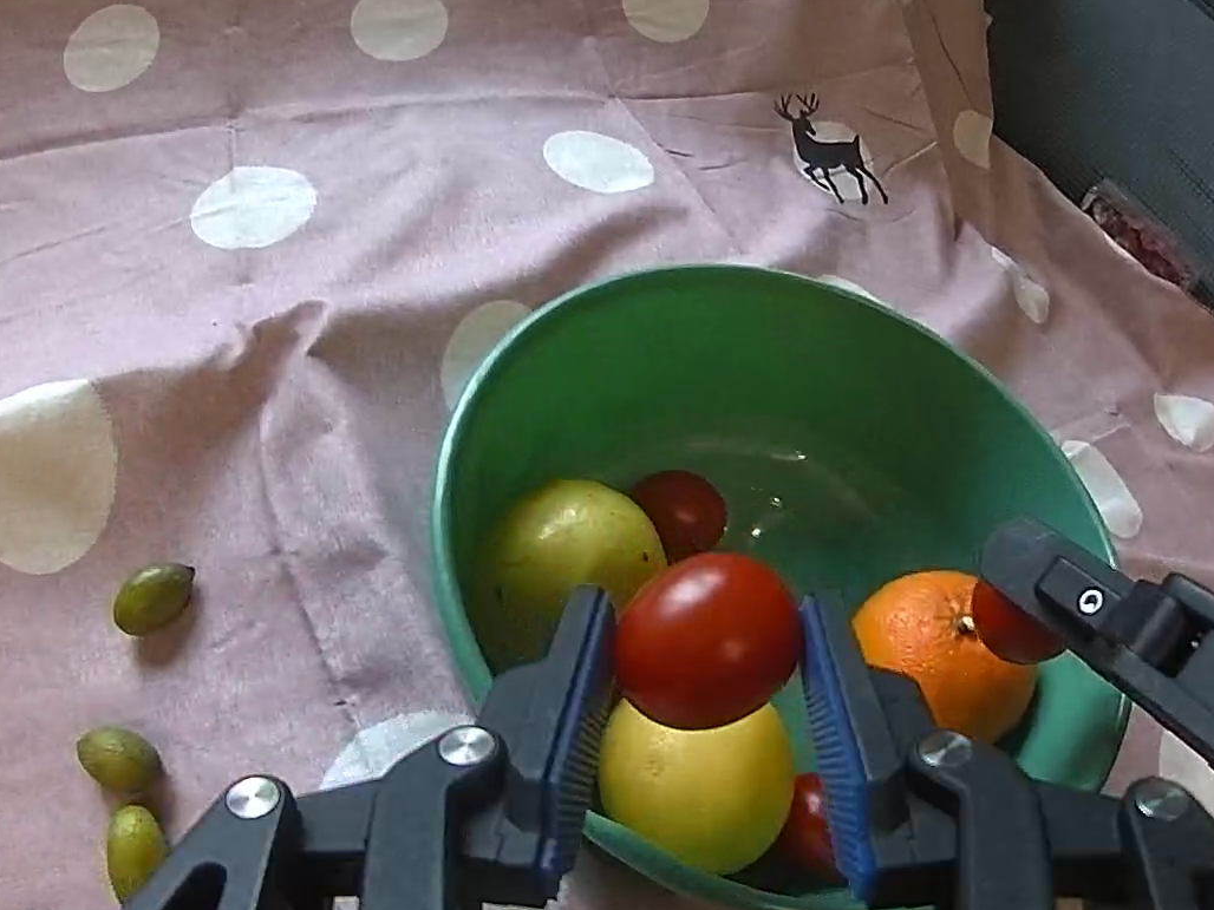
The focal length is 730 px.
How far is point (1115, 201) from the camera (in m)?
0.534
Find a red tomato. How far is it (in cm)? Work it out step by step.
Location: (710, 635)
Edge pixels: (620, 687), (791, 597)
Size in the image = √((791 − 620)² + (687 − 597)²) = 193 px
True size ≈ 3.1 cm
Depth = focal length × true size / size in the image = 730 × 3.1 / 193 = 11.7 cm
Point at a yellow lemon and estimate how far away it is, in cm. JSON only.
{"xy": [710, 794], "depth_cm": 15.4}
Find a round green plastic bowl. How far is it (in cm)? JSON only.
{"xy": [861, 453], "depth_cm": 27.7}
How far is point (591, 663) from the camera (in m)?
0.098
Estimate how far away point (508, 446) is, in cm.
19.8
